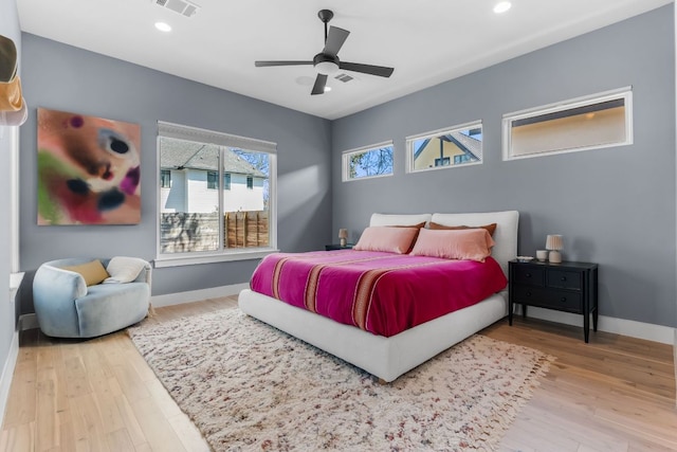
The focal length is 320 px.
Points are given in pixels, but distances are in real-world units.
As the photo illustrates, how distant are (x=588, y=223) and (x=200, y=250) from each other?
15.0 feet

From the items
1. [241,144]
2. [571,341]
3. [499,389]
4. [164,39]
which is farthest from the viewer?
[241,144]

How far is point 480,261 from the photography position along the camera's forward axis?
10.5 feet

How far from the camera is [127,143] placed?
3.74 metres

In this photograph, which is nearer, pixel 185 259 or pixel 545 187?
pixel 545 187

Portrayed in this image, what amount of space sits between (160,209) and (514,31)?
4427 mm

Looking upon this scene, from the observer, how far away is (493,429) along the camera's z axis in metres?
1.65

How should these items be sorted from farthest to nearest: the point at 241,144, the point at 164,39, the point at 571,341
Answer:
the point at 241,144 > the point at 164,39 > the point at 571,341

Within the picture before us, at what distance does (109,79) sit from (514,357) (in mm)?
4877

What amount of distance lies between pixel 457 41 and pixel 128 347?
427cm

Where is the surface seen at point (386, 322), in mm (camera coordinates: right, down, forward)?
(312, 623, 2102)

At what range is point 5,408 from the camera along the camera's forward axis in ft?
6.00

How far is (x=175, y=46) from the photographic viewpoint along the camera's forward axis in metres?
3.46

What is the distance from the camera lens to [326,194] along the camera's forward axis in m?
5.93

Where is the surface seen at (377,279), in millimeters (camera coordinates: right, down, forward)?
(266, 371, 2232)

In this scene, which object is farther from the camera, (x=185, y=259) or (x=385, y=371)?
(x=185, y=259)

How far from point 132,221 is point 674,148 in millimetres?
5314

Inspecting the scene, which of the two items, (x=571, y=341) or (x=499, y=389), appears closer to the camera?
(x=499, y=389)

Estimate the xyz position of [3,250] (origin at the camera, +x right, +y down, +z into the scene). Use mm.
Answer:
(-2067, 150, 2004)

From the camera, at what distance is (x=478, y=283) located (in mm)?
3000

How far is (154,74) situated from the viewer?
397 cm

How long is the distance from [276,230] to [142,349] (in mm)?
2790

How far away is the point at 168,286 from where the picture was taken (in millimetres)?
4078
